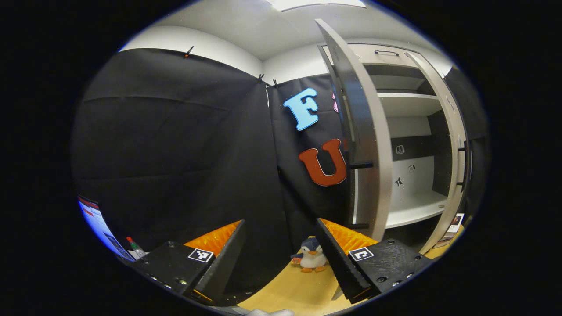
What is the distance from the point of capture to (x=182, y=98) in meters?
0.467

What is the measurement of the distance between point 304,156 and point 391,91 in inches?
32.10

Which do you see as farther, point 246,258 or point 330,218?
point 330,218

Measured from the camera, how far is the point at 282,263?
3.565ft

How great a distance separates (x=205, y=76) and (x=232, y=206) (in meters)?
0.858

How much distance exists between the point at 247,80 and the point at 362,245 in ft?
3.600

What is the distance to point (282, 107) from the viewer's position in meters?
1.117

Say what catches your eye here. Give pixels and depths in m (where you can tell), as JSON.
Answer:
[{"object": "lit screen", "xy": [99, 224]}, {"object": "penguin plush", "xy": [312, 259], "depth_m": 0.531}]

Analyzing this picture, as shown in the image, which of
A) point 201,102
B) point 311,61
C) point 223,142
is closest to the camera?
point 201,102

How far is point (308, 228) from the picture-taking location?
3.705 feet

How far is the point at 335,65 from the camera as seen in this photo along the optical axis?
1.006 feet

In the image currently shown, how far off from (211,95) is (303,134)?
2.403ft

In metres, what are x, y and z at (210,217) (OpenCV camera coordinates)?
(-0.395, 0.350, 0.634)

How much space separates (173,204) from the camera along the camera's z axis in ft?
1.557

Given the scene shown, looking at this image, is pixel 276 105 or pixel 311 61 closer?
pixel 276 105

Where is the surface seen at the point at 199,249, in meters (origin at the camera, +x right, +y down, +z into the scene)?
(-0.064, 0.077, 0.074)

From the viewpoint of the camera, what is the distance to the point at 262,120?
3.370ft

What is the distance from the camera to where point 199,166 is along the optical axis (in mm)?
605
